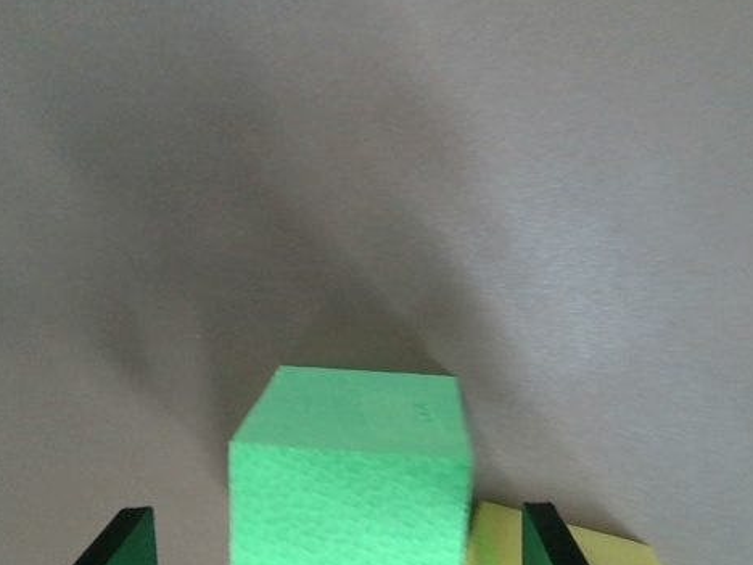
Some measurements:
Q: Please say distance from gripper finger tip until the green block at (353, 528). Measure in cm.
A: About 0.7cm from the green block at (353, 528).
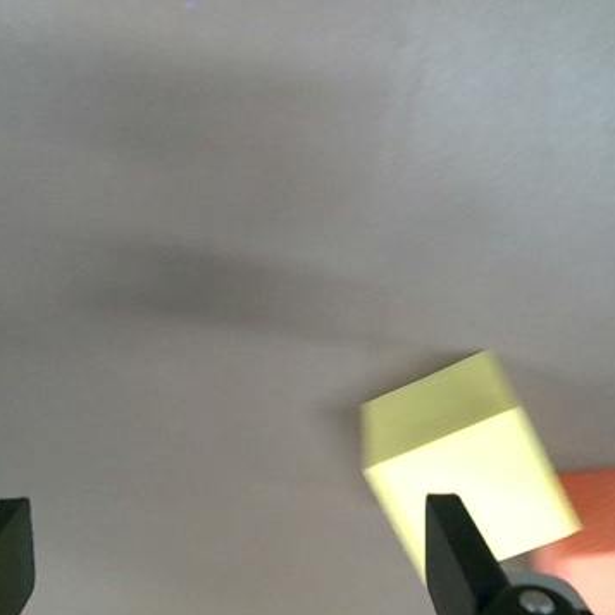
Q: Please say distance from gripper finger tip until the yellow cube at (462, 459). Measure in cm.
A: About 13.4cm from the yellow cube at (462, 459).
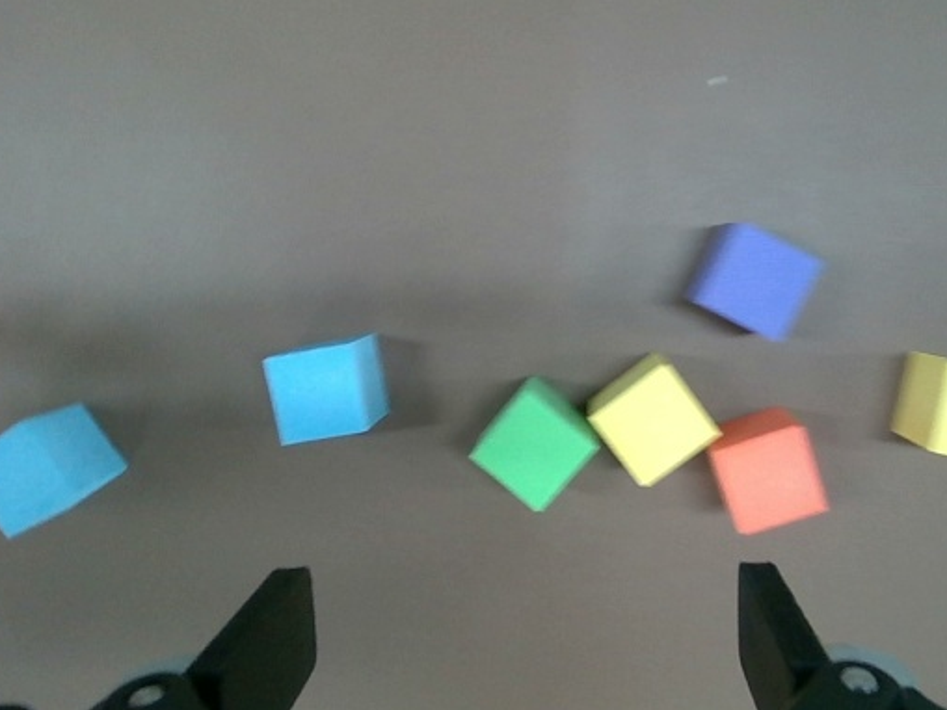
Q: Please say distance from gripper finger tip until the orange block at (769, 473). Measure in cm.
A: About 35.7cm from the orange block at (769, 473).
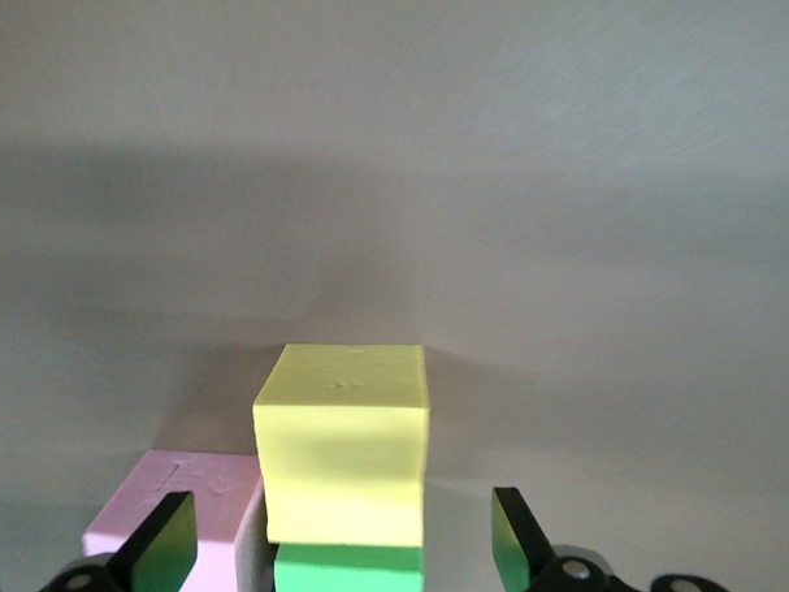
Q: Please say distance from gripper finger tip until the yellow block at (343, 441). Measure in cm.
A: About 1.8cm from the yellow block at (343, 441).
